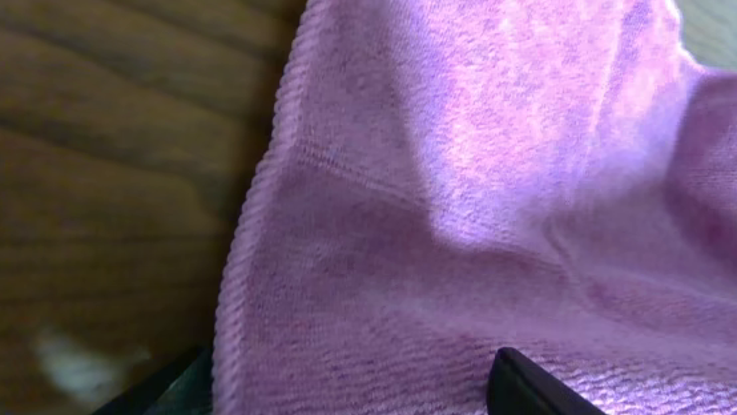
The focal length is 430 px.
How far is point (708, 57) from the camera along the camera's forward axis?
288 millimetres

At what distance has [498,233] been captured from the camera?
0.147 m

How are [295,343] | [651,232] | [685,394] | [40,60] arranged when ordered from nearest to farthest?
[40,60]
[295,343]
[685,394]
[651,232]

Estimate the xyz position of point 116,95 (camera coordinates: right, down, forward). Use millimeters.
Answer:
(-45, -20, 75)

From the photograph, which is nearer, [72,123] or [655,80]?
[72,123]

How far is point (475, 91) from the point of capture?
0.446 feet

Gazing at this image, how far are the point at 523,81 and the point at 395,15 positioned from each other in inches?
2.43

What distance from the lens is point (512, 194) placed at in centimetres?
15.4

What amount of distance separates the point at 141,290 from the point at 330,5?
2.91 inches

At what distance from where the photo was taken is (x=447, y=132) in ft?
0.424

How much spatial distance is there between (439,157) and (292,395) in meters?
0.077

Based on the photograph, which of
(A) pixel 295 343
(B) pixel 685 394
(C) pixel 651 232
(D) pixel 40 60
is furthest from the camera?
(C) pixel 651 232

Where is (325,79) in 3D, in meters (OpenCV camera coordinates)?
(-0.010, -0.030, 0.100)

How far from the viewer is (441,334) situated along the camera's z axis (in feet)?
0.344

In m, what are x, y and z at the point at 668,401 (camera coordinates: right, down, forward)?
(0.076, 0.049, 0.110)

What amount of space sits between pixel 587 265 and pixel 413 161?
101 mm

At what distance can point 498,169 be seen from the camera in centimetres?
14.7

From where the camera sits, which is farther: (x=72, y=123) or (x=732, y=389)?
(x=732, y=389)

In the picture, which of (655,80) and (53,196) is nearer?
(53,196)

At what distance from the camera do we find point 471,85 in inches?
5.28

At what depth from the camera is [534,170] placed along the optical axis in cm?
16.2

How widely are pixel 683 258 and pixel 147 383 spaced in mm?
252

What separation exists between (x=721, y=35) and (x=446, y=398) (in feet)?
1.107
